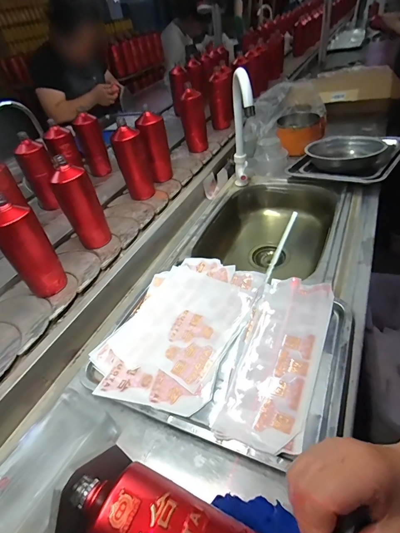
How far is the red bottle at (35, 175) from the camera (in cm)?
89.6
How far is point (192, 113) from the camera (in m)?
1.053
